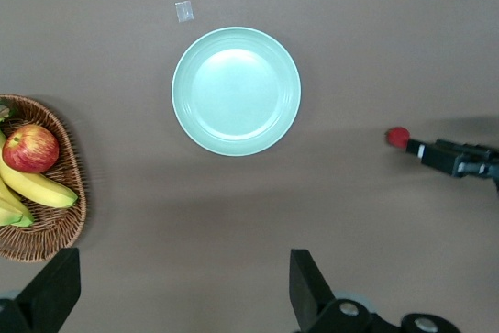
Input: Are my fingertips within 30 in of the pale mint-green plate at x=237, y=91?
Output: yes
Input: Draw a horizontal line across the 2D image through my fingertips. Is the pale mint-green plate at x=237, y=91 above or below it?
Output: above
